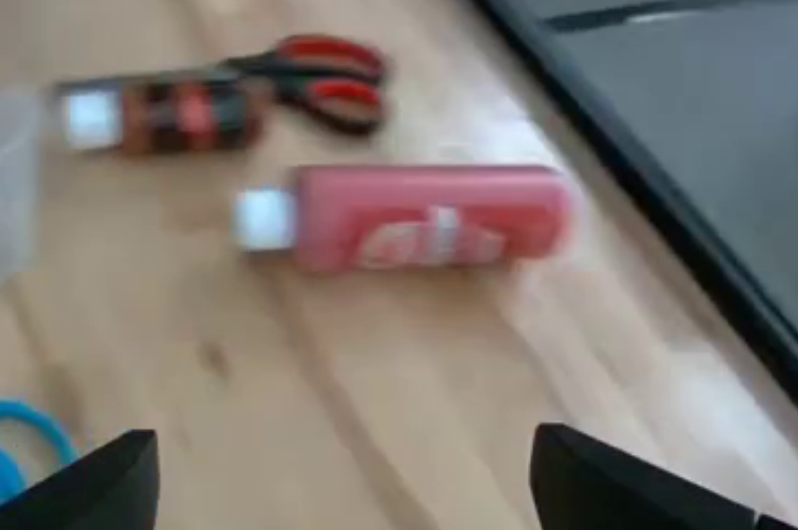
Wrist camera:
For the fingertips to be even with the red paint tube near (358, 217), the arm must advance 22.8cm.
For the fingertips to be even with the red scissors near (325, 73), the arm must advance 35.1cm.
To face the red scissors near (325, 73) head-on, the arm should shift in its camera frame up.
